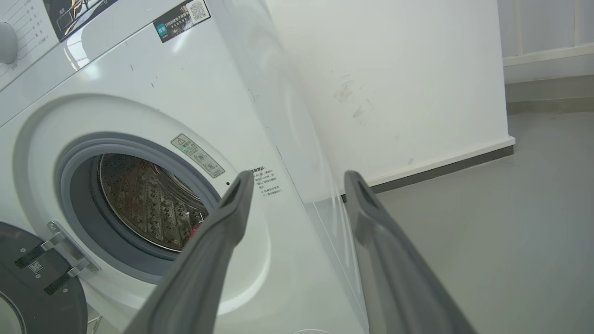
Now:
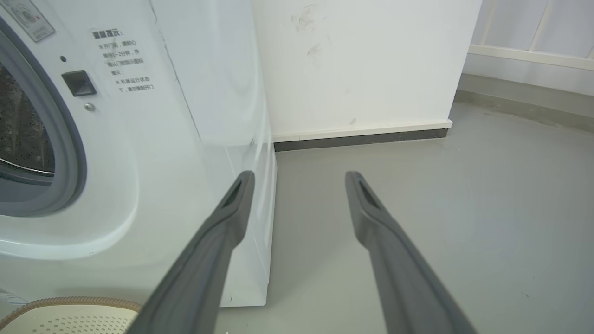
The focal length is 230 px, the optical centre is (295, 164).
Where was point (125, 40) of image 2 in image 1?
[267, 170]
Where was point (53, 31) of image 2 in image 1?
[223, 171]
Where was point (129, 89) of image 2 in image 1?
[268, 194]
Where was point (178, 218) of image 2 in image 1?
[296, 271]
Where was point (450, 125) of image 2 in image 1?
[514, 141]
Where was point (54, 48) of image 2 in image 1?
[223, 179]
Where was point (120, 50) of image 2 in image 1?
[264, 175]
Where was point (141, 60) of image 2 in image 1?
[275, 178]
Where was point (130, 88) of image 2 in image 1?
[268, 193]
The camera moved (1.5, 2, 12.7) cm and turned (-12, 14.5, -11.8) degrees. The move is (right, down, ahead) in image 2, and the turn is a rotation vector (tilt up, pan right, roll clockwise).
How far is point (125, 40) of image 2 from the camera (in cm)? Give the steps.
Same point in image 1: (267, 170)
Lens distortion: small
With the camera's turn undone = (267, 170) rotated by (12, -14.5, 11.8) degrees = (208, 107)
Disparity in x = 208 − 125 = 83 px
Pixels from centre = 208 − 295 = -87 px
Depth = (focal length × move right − pixels from centre × move ahead) / disparity = (230 × 1.5 − (-87) × 12.7) / 83 = (345 − (-1104.9)) / 83 = 1449.9 / 83 = 17.5 cm
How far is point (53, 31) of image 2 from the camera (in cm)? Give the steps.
Same point in image 1: (223, 171)
Lens distortion: too large to triangulate
Depth by eye ≈ 17.7 cm
